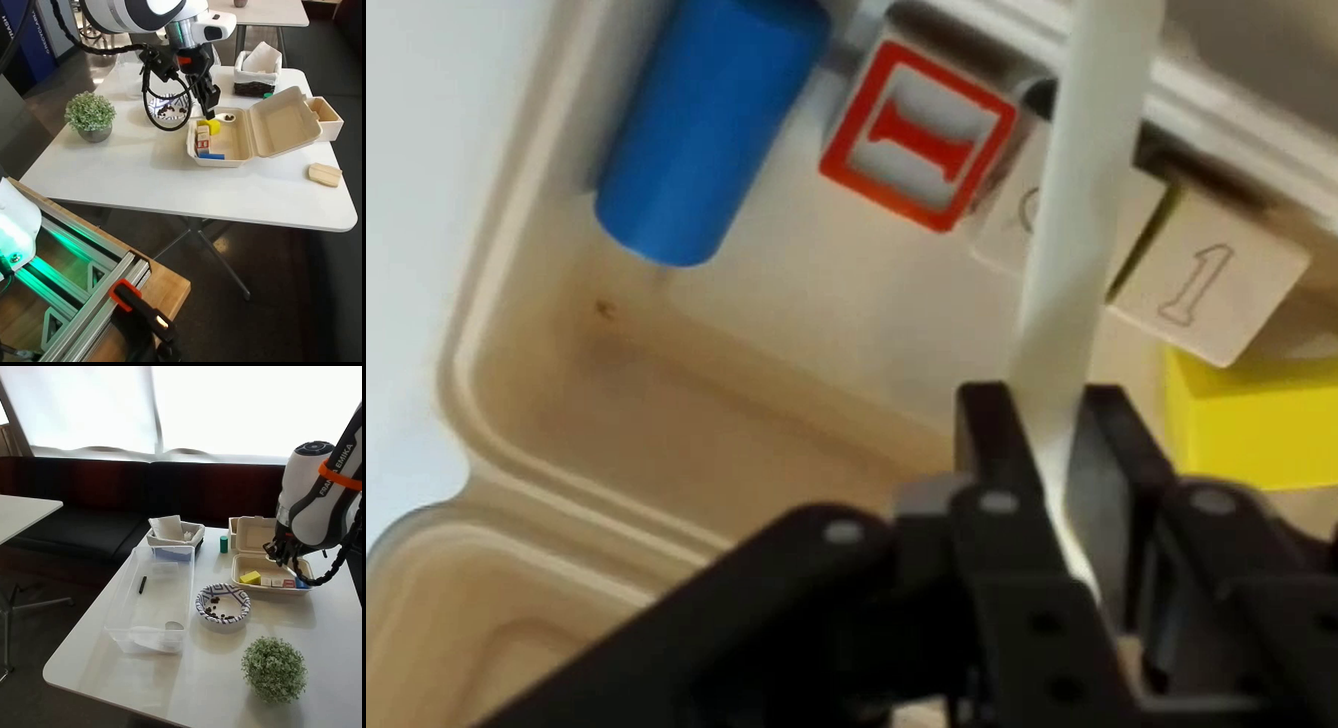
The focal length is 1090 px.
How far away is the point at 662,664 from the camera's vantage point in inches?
3.85

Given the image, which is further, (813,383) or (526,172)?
(813,383)

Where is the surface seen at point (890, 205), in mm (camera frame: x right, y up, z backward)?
(8, 32, -218)

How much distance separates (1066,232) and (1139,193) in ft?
0.220

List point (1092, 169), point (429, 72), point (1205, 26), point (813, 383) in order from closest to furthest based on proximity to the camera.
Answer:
point (1092, 169) < point (1205, 26) < point (429, 72) < point (813, 383)

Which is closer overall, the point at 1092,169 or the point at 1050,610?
the point at 1050,610

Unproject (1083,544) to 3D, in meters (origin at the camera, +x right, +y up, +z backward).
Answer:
(0.035, -0.028, -0.165)

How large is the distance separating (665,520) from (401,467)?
0.104 m

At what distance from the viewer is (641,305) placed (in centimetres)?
27.6

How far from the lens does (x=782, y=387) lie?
286 millimetres

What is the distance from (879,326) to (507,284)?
91 mm

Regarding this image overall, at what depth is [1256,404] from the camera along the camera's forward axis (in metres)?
0.238

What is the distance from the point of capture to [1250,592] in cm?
10.4

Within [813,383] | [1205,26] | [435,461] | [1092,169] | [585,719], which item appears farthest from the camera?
[435,461]

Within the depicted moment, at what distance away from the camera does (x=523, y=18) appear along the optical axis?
0.795 feet

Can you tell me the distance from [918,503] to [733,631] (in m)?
0.041

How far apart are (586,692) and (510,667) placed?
22.2 centimetres

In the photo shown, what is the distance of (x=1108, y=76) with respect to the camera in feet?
0.490

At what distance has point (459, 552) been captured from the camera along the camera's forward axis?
0.880ft

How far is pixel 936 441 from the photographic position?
0.291 metres

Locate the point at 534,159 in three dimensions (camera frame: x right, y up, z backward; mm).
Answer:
(-63, 41, -216)

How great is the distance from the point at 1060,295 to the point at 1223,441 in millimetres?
100

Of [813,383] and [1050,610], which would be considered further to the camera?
[813,383]
